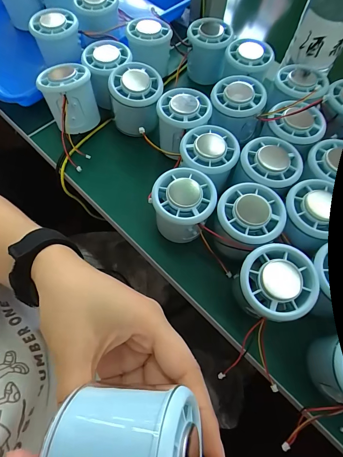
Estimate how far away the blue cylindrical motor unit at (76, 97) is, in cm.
31.3
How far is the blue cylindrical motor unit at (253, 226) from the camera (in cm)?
26.1
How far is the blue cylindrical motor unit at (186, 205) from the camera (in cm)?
26.6
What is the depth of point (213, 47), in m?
0.340
